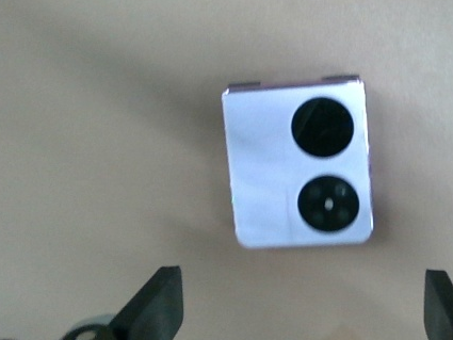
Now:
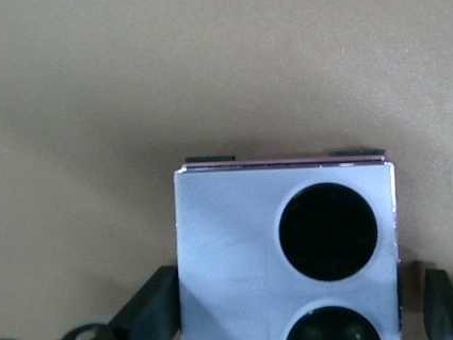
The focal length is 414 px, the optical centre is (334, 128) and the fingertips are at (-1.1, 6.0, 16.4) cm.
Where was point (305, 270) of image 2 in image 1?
[308, 152]
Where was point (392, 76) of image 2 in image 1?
[364, 25]
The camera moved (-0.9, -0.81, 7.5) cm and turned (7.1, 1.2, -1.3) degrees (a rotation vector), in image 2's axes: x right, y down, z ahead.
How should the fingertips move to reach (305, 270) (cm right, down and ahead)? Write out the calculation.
Same point in image 1: (308, 152)
Lens distortion: small
Without the rotation = (308, 152) rotated by (-7.1, -1.2, 1.3) degrees = (298, 203)
Disparity in y = 203 - 270 = -67 px
Pixels from centre = 203 - 128 = 75 px
Depth = (focal length * move down - pixels from centre * move ahead) / disparity = (414 * (-0.81) - 75 * 7.5) / (-67) = (-335.34 - 562.5) / (-67) = -897.84 / (-67) = 13.4 cm
Right of the camera = (x - centre x) * depth / focal length = (305 - 334) * 13.4 / 414 = -0.9 cm
Down from the camera = (y - centre y) * depth / focal length = (270 - 128) * 13.4 / 414 = 4.6 cm
Offset = (right, down, depth) - fingertips = (-0.9, 4.6, 13.4) - (-1.1, 6.0, 16.4) = (0.2, -1.4, -3.0) cm
Between the fingers? maybe
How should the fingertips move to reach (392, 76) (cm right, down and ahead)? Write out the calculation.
Same point in image 1: (364, 25)
Lens distortion: small
Without the rotation = (364, 25) rotated by (-7.1, -1.2, 1.3) degrees = (356, 79)
Disparity in x = 356 - 392 = -36 px
Pixels from centre = 356 - 334 = 22 px
Depth = (focal length * move right - pixels from centre * move ahead) / disparity = (414 * (-0.9) - 22 * 7.5) / (-36) = (-372.6 - 165) / (-36) = -537.6 / (-36) = 14.9 cm
Right of the camera = (x - centre x) * depth / focal length = (392 - 334) * 14.9 / 414 = 2.1 cm
Down from the camera = (y - centre y) * depth / focal length = (76 - 128) * 14.9 / 414 = -1.9 cm
Offset = (right, down, depth) - fingertips = (2.1, -1.9, 14.9) - (-1.1, 6.0, 16.4) = (3.2, -7.9, -1.5) cm
Between the fingers? no
